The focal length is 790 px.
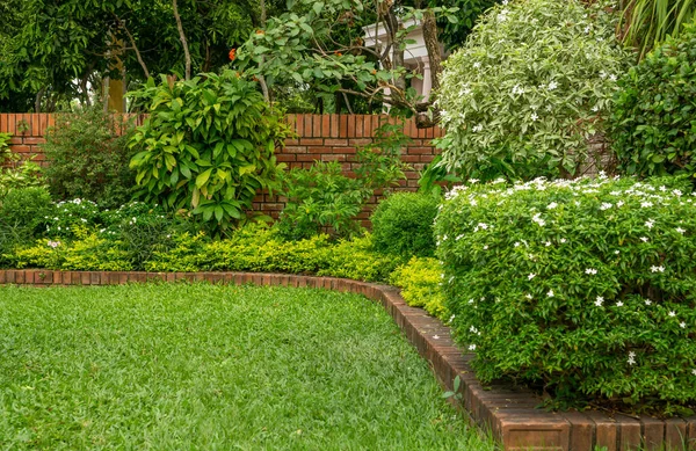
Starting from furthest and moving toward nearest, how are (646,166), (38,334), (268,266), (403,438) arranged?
(268,266), (38,334), (646,166), (403,438)

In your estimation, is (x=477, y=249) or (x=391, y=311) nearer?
(x=477, y=249)

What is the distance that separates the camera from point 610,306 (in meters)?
3.03

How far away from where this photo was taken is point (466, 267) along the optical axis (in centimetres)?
357

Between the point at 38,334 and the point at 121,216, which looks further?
the point at 121,216

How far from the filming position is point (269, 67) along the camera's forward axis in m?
8.24

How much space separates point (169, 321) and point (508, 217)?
10.4 feet

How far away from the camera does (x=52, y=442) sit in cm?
318

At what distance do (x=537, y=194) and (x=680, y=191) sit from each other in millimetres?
623

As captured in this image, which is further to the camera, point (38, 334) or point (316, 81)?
point (316, 81)

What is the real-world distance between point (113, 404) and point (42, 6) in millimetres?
9157

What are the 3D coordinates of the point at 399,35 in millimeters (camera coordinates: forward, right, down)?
(9000, 587, -2165)

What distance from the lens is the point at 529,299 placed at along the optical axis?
9.99 ft

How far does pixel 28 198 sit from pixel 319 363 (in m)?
5.05

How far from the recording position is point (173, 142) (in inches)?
328

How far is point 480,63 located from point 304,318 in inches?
93.4

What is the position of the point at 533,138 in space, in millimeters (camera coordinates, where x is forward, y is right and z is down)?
(5707, 1335, -628)

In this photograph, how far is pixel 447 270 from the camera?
148 inches

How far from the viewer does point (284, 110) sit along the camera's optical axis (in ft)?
29.9

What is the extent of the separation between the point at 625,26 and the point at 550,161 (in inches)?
48.4

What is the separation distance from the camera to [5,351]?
15.3 feet

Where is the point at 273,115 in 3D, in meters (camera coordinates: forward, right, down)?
(8.88, -0.84, -1.24)

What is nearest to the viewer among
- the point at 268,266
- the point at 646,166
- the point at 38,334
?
the point at 646,166
